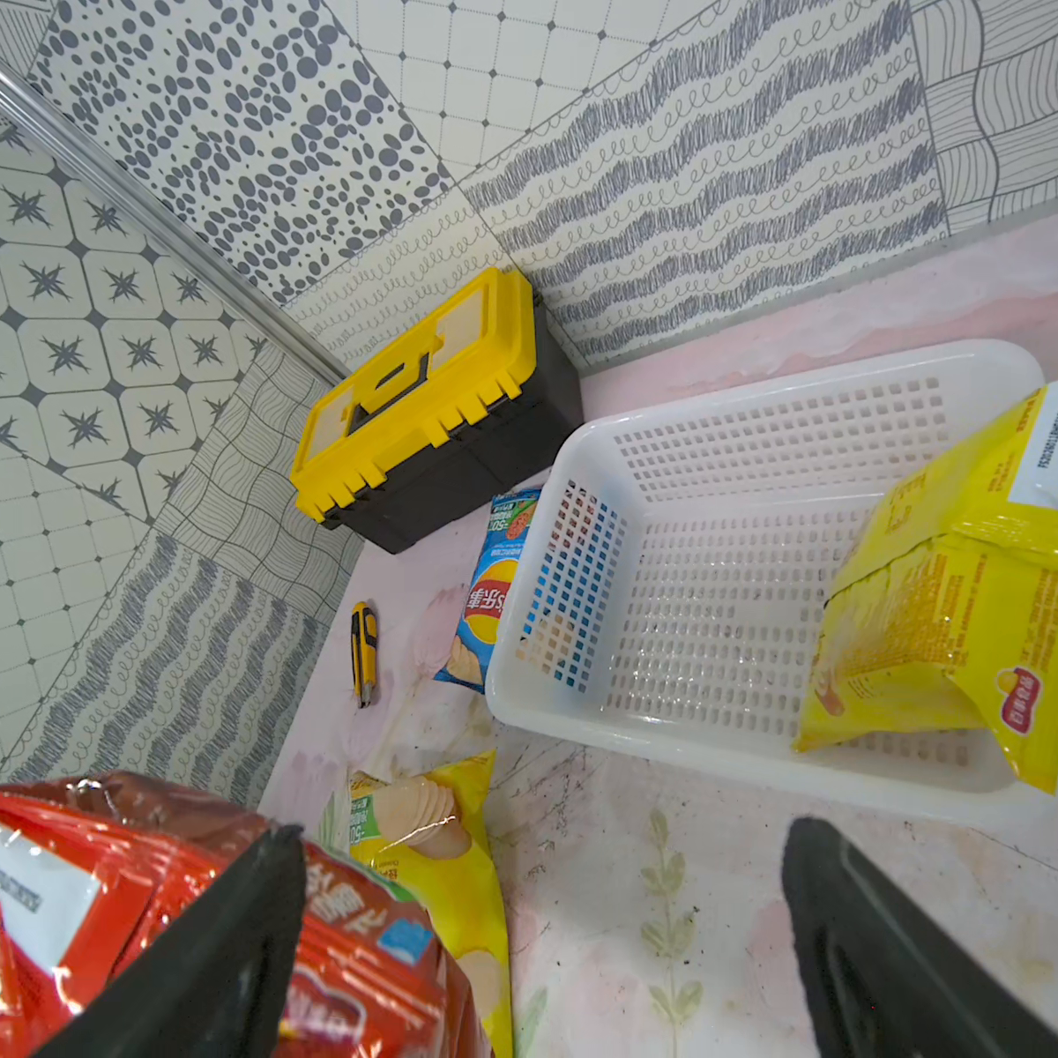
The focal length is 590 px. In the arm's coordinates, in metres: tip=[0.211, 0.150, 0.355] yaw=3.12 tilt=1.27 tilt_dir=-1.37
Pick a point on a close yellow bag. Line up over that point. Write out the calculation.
Close yellow bag: at (972, 619)
Where the gripper would land: (926, 1021)
Error right in the image ≈ 0.084 m
Error up in the image ≈ 0.102 m
Image right, in the arm's axes = (cos(yaw), sin(yaw)) = (cos(3.12), sin(3.12)) = (-1.000, 0.022)
Image up, in the arm's axes = (-sin(yaw), cos(yaw)) = (-0.022, -1.000)
Move = error right × image right + error up × image up = 0.084 × (-1.000, 0.022) + 0.102 × (-0.022, -1.000) = (-0.086, -0.100) m
New position = tip + move = (0.211, 0.150) + (-0.086, -0.100) = (0.125, 0.050) m
Distance to move = √((-0.086)² + (-0.100)²) = 0.132 m
Already lined up (within 0.02 m)? 0.132 ≥ 0.02, so no
